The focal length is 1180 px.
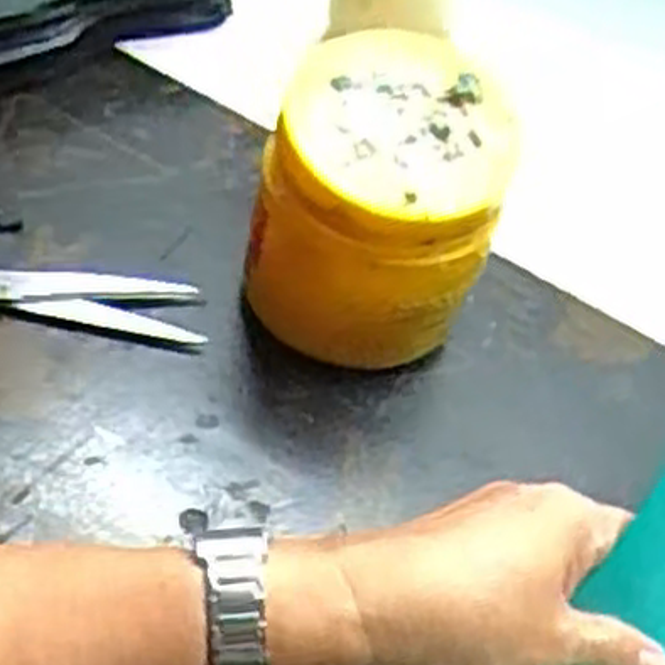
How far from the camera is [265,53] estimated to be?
67.4 centimetres

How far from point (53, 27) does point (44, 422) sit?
0.23 m

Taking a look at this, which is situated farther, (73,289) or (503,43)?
(503,43)

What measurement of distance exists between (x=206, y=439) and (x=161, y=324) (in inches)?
2.49

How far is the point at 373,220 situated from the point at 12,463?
0.533 feet

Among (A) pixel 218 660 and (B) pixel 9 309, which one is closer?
(A) pixel 218 660

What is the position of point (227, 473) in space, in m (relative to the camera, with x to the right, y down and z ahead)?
(-0.041, 0.054, 0.452)

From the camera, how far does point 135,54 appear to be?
63.3cm

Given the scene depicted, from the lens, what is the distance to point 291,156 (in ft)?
1.44

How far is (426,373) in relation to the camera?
50.5 cm

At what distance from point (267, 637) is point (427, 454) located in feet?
0.51

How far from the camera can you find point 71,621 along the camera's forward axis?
0.33 meters

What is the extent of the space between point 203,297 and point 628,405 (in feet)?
0.60

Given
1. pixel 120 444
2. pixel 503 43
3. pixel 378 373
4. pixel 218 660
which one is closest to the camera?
pixel 218 660

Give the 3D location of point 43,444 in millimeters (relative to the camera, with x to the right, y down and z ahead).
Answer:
(-112, 43, 447)

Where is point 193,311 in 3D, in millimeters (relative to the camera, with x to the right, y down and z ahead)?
(-60, -9, 504)

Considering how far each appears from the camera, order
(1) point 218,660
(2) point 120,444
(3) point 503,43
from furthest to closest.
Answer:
1. (3) point 503,43
2. (2) point 120,444
3. (1) point 218,660

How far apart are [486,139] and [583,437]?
0.442ft

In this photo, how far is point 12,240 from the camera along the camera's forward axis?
52.6 centimetres

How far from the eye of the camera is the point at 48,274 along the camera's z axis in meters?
0.50

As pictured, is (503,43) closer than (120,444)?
No

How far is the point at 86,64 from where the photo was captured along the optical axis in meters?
0.61

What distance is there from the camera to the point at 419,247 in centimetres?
44.0
